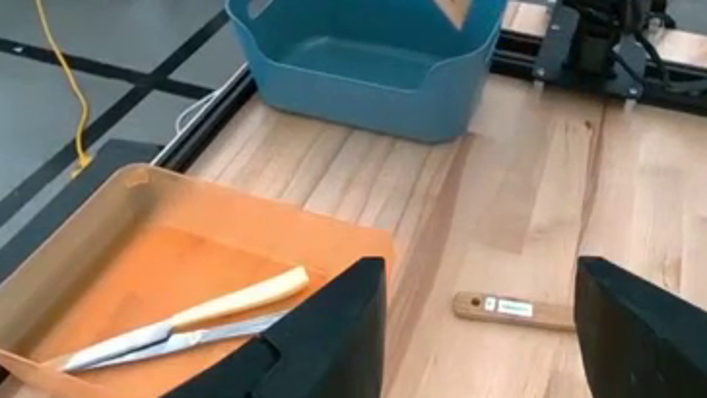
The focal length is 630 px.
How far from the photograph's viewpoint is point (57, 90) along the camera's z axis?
2221mm

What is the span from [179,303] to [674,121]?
0.552 m

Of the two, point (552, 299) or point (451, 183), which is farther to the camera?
point (451, 183)

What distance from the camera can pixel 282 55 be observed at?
0.760 metres

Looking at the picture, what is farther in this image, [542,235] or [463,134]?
[463,134]

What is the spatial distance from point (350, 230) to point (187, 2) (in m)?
2.371

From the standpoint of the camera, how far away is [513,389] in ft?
1.529

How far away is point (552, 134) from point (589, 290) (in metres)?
0.607

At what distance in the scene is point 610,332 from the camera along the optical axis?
3.42 inches

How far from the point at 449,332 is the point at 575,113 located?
1.075 ft

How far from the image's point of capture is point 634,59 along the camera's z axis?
2.273 ft

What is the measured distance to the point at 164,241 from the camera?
0.587 meters

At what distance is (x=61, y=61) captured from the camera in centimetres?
233.2

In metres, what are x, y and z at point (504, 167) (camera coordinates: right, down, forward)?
(0.156, -0.032, 0.634)

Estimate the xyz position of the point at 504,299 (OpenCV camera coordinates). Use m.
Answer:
(0.126, 0.084, 0.517)

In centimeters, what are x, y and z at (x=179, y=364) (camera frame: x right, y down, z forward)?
(-13.0, 12.5, 50.0)

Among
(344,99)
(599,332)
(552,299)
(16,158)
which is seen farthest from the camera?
(16,158)

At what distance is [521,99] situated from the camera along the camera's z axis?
71.1cm

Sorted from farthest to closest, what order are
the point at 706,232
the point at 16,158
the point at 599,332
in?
1. the point at 16,158
2. the point at 706,232
3. the point at 599,332

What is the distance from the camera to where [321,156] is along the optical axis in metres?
0.659

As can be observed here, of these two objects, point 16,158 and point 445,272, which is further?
point 16,158

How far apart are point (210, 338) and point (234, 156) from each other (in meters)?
0.219

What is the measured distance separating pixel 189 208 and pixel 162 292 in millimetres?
75
